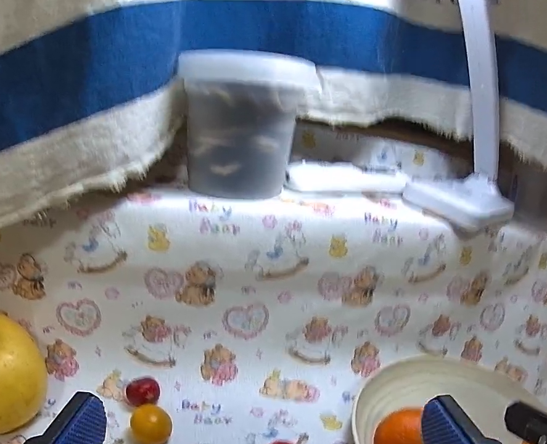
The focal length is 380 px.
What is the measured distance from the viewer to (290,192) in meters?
0.313

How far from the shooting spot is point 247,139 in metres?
0.266

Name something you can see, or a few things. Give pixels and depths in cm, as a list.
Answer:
- lidded plastic tub (238, 129): 26.2 cm
- yellow tomato (149, 427): 20.7 cm

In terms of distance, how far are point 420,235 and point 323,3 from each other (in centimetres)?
21.3

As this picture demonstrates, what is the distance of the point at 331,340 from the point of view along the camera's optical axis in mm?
311

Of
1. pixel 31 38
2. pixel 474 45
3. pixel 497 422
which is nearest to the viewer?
pixel 31 38

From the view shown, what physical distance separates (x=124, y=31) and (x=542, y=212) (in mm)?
440

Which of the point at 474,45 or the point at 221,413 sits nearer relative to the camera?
the point at 221,413

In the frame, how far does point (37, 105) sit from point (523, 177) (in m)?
0.461

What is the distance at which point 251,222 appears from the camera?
26.7cm

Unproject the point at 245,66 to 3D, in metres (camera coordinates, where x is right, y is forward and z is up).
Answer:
(-0.018, 0.239, 0.105)

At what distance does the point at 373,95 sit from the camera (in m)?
0.322

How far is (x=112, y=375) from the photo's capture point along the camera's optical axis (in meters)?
0.264

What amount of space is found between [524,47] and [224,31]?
0.273m

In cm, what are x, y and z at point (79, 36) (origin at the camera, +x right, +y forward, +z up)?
(-11.0, 18.2, 11.4)

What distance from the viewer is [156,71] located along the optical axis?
229 mm

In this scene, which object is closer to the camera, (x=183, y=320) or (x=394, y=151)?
(x=183, y=320)

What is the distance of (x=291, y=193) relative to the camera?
309mm
